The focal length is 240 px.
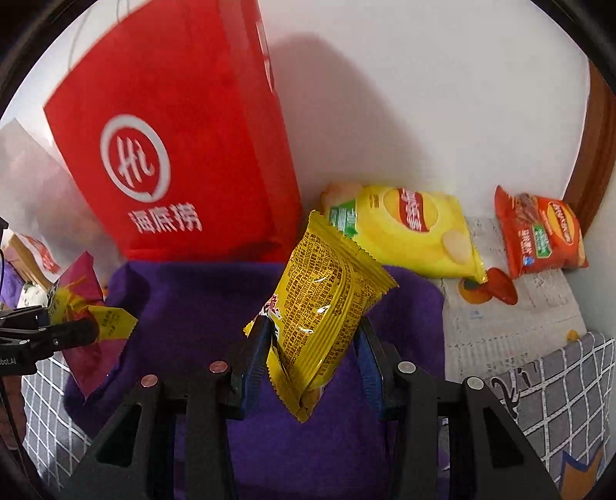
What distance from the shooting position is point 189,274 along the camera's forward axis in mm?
219

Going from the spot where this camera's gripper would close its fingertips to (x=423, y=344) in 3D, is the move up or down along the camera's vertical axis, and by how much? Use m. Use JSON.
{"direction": "down", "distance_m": 0.023}

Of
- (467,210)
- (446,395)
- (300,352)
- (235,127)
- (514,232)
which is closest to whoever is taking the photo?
(446,395)

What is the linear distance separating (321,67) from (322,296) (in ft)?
0.746

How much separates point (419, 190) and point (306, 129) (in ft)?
0.516

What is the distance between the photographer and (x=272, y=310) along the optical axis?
10.3 cm

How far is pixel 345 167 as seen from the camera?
10.26 inches

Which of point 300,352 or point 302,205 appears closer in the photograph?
point 300,352

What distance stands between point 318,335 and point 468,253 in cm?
19.3

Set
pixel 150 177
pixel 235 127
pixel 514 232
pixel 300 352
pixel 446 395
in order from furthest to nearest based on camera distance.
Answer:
1. pixel 514 232
2. pixel 150 177
3. pixel 235 127
4. pixel 300 352
5. pixel 446 395

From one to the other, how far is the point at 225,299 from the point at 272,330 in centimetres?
13.8

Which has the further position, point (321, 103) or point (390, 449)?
point (321, 103)

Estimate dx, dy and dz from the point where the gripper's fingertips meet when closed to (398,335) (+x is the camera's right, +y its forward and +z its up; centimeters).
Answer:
(6.3, 3.4, -1.9)

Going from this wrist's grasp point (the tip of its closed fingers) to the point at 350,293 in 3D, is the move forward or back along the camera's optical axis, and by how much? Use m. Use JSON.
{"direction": "back", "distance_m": 0.039}

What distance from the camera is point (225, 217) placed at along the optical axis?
6.93 inches

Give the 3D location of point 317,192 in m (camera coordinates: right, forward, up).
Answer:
(0.006, 0.284, 0.085)

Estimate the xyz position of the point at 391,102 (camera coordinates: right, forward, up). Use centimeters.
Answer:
(8.4, 20.1, 16.9)

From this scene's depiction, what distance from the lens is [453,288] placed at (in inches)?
8.25

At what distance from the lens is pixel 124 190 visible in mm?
162

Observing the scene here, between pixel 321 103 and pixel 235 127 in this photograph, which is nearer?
pixel 235 127

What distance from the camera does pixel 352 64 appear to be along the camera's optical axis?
0.175 meters

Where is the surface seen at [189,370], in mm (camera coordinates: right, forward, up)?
(-109, 174, -97)

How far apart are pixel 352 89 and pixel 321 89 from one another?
32mm

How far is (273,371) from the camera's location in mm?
102

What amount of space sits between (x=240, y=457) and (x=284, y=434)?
0.040 meters

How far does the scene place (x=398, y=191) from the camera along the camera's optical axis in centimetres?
23.8

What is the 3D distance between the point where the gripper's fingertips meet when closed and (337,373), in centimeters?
6.4
